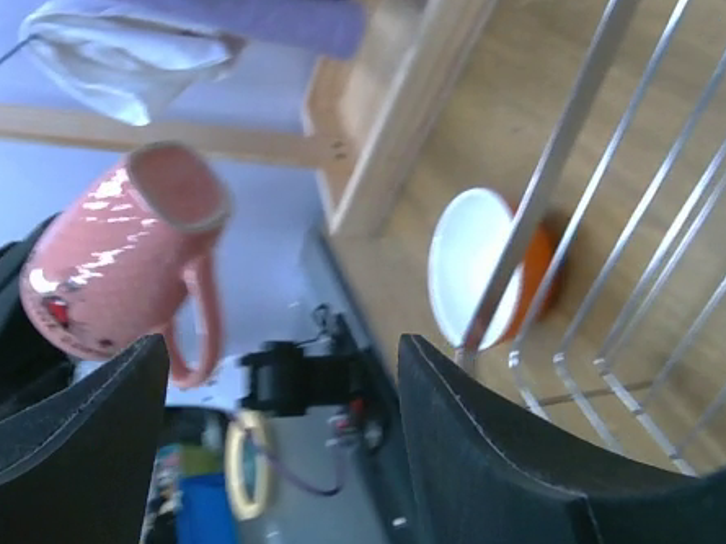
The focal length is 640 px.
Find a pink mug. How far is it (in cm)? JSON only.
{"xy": [116, 263], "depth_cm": 26.2}
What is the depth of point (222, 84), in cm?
86.0
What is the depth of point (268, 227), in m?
1.01
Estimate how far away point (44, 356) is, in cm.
35.1
